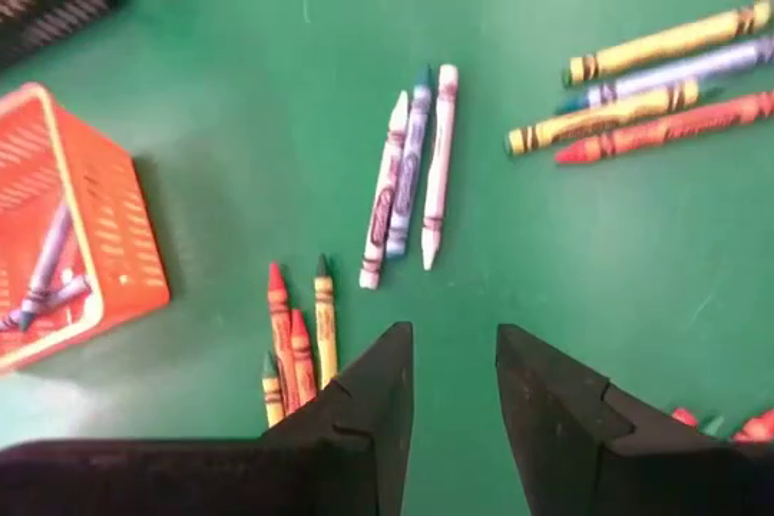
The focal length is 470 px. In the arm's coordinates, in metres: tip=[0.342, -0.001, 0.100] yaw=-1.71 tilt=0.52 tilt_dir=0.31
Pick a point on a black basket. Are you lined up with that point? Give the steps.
Black basket: at (3, 29)
Where the gripper would land: (494, 329)
Gap right in the picture ≈ -0.257 m
Gap up in the picture ≈ 0.163 m
Picture right, in the arm's axes = (cos(yaw), sin(yaw)) = (cos(-1.71), sin(-1.71)) = (-0.139, -0.990)
Picture up, in the arm's axes = (-sin(yaw), cos(yaw)) = (0.990, -0.139)
Move = gap right * picture right + gap up * picture up = -0.257 * (-0.139, -0.990) + 0.163 * (0.990, -0.139) = (0.197, 0.232) m
Goal = tip + move = (0.342, -0.001) + (0.197, 0.232) = (0.539, 0.231) m
Distance to move = sqrt(0.197^2 + 0.232^2) = 0.304 m
Lined up (within 0.02 m)? 0.304 >= 0.02, so no
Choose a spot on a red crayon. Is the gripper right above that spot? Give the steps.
Red crayon: at (748, 108)
Where the gripper would land: (494, 329)
Gap right in the picture ≈ 0.104 m
Gap up in the picture ≈ 0.087 m
Picture right, in the arm's axes = (cos(yaw), sin(yaw)) = (cos(-1.71), sin(-1.71)) = (-0.139, -0.990)
Picture up, in the arm's axes = (-sin(yaw), cos(yaw)) = (0.990, -0.139)
Move = gap right * picture right + gap up * picture up = 0.104 * (-0.139, -0.990) + 0.087 * (0.990, -0.139) = (0.072, -0.115) m
Goal = tip + move = (0.342, -0.001) + (0.072, -0.115) = (0.414, -0.116) m
Distance to move = sqrt(0.072^2 + (-0.115)^2) = 0.136 m
Lined up (within 0.02 m)? 0.136 >= 0.02, so no
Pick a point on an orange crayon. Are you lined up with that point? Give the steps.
Orange crayon: at (277, 295)
Where the gripper would land: (494, 329)
Gap right in the picture ≈ -0.102 m
Gap up in the picture ≈ 0.016 m
Picture right, in the arm's axes = (cos(yaw), sin(yaw)) = (cos(-1.71), sin(-1.71)) = (-0.139, -0.990)
Picture up, in the arm's axes = (-sin(yaw), cos(yaw)) = (0.990, -0.139)
Move = gap right * picture right + gap up * picture up = -0.102 * (-0.139, -0.990) + 0.016 * (0.990, -0.139) = (0.030, 0.099) m
Goal = tip + move = (0.342, -0.001) + (0.030, 0.099) = (0.372, 0.098) m
Distance to move = sqrt(0.030^2 + 0.099^2) = 0.103 m
Lined up (within 0.02 m)? 0.103 >= 0.02, so no
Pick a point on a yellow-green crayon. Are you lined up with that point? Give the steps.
Yellow-green crayon: at (576, 123)
Where the gripper would land: (494, 329)
Gap right in the picture ≈ 0.039 m
Gap up in the picture ≈ 0.087 m
Picture right, in the arm's axes = (cos(yaw), sin(yaw)) = (cos(-1.71), sin(-1.71)) = (-0.139, -0.990)
Picture up, in the arm's axes = (-sin(yaw), cos(yaw)) = (0.990, -0.139)
Move = gap right * picture right + gap up * picture up = 0.039 * (-0.139, -0.990) + 0.087 * (0.990, -0.139) = (0.081, -0.051) m
Goal = tip + move = (0.342, -0.001) + (0.081, -0.051) = (0.423, -0.052) m
Distance to move = sqrt(0.081^2 + (-0.051)^2) = 0.096 m
Lined up (within 0.02 m)? 0.096 >= 0.02, so no
